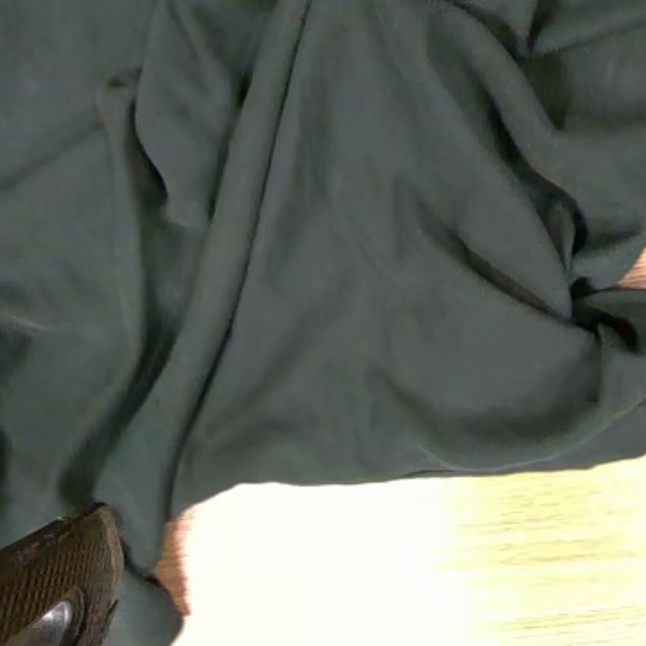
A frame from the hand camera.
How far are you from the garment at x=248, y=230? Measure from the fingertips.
Around 21.4 cm to the garment at x=248, y=230.
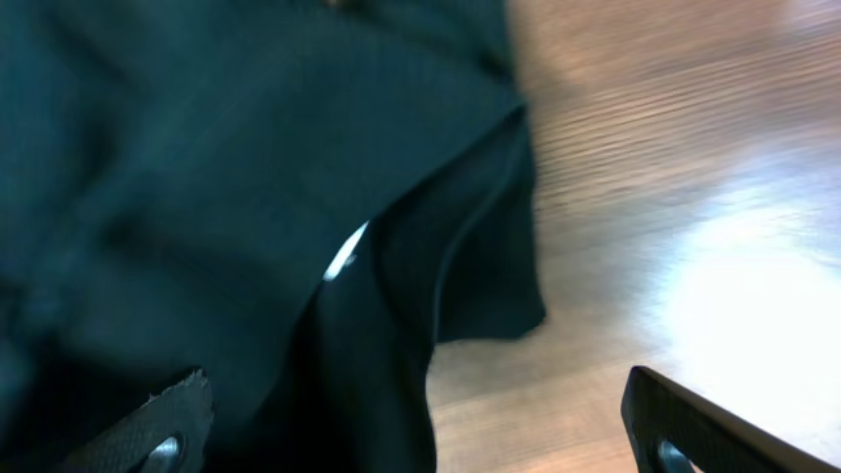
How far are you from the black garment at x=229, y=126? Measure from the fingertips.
Around 14.8 cm to the black garment at x=229, y=126.
